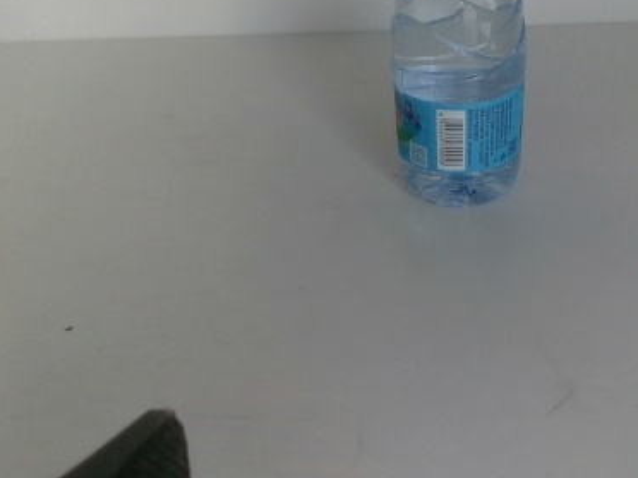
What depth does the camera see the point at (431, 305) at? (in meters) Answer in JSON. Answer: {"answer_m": 0.345}
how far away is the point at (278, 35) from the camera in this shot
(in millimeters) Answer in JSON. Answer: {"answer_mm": 636}
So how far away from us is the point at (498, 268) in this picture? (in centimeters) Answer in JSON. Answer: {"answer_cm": 36.3}
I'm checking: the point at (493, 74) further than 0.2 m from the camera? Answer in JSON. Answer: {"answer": true}
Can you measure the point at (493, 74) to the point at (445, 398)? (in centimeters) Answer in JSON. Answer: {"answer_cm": 15.9}
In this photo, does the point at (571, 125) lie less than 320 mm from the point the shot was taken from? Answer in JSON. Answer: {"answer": false}
